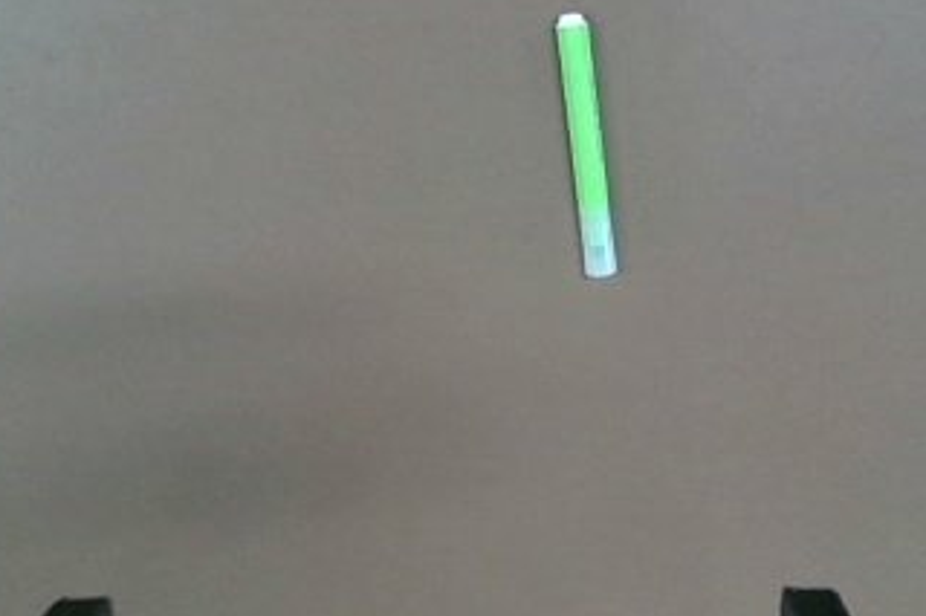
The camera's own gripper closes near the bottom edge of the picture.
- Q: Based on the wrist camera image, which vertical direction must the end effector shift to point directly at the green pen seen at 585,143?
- The answer is up.
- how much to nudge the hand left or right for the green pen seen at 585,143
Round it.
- That's 4 cm to the right.
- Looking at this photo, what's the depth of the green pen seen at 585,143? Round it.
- The green pen seen at 585,143 sits about 57 cm away.
